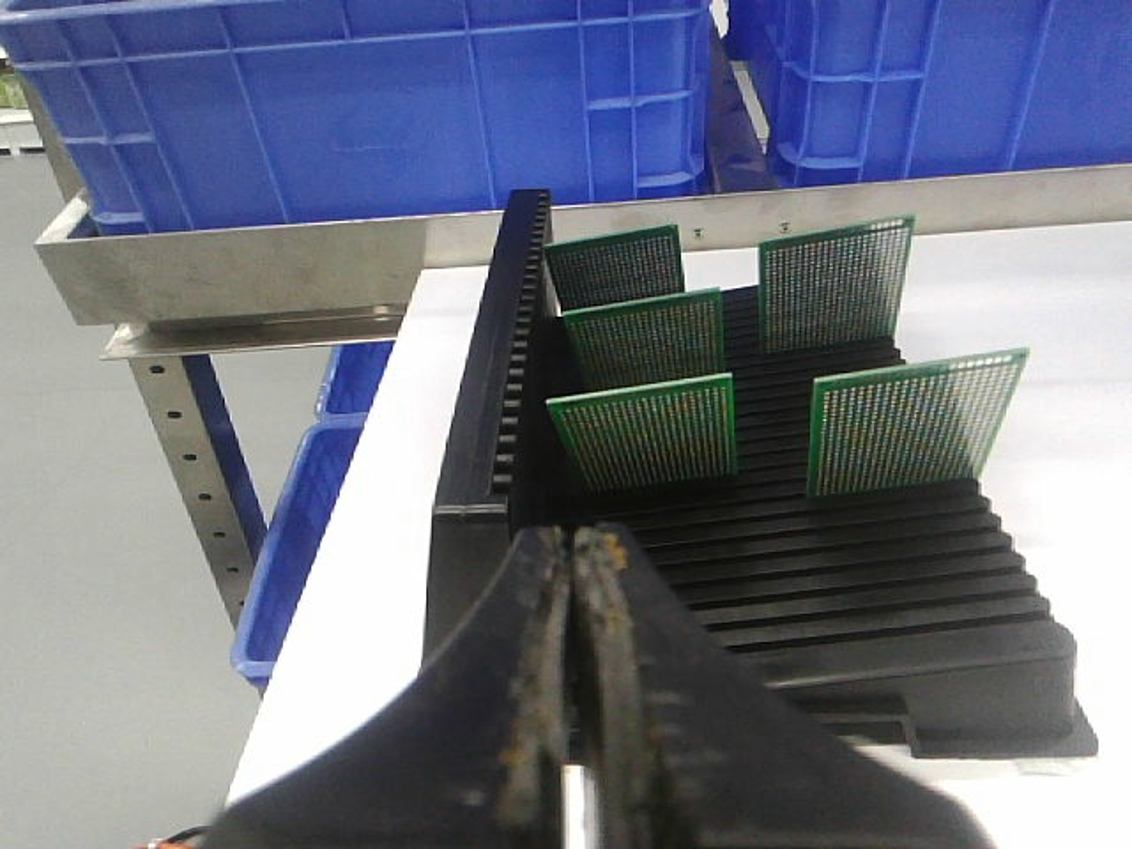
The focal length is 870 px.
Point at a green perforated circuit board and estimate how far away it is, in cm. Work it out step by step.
Pixel: (902, 425)
Edges: (810, 437), (1005, 411)
Apparent span = sqrt((1005 - 810)**2 + (437 - 411)**2) = 197 px
Actual span ~ 6.3 cm
Distance = focal length * actual span / apparent span = 870 * 6.3 / 197 = 27.8 cm
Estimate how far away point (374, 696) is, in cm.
29.9
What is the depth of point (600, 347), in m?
0.349
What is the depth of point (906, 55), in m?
0.517
